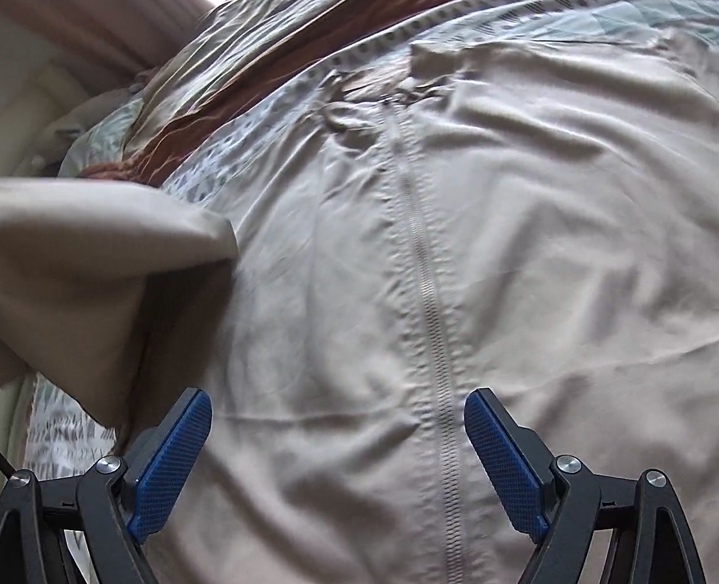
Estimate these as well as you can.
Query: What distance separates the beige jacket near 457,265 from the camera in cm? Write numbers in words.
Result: Twenty centimetres.
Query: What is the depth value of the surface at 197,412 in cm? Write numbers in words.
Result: Ten centimetres.
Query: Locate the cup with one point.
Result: Cup not visible.
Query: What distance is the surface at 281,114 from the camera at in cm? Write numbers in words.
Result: Forty-nine centimetres.
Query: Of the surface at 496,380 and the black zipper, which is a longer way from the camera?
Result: No black zipper in this image.
